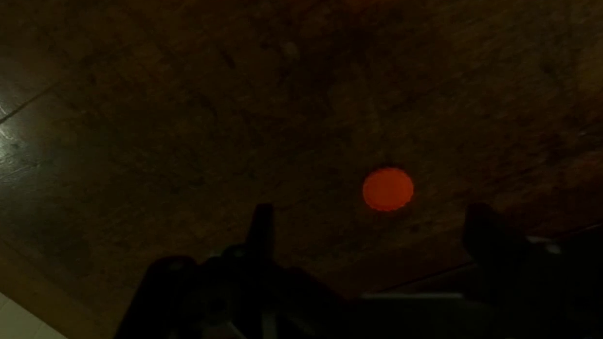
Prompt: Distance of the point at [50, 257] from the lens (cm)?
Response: 29

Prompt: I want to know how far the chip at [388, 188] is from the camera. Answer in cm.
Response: 22

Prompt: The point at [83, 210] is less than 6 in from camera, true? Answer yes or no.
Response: no

